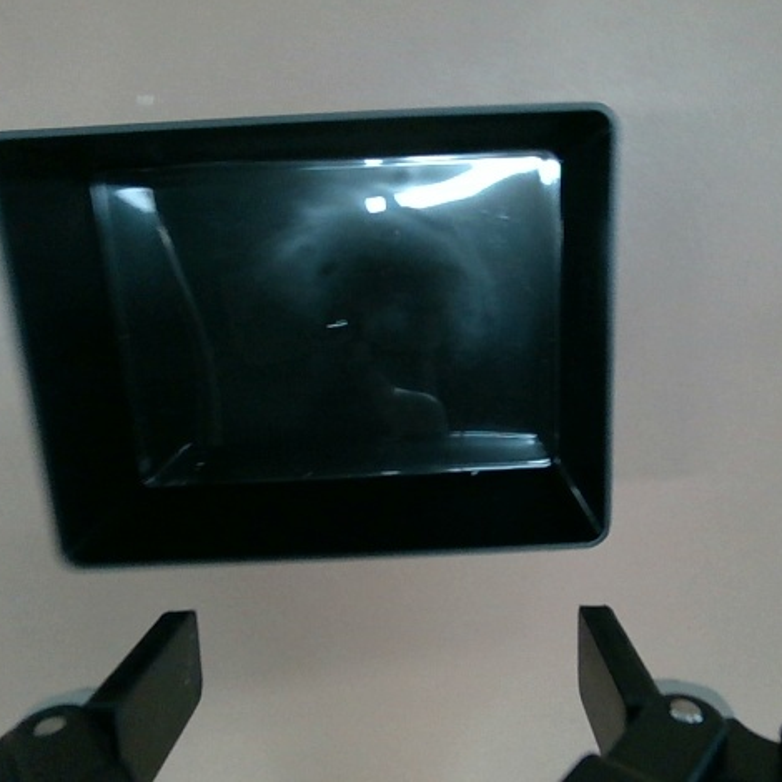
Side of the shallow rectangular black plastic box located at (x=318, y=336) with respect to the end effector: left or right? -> left
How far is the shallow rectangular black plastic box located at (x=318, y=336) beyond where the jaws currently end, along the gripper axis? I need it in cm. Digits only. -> 29.3
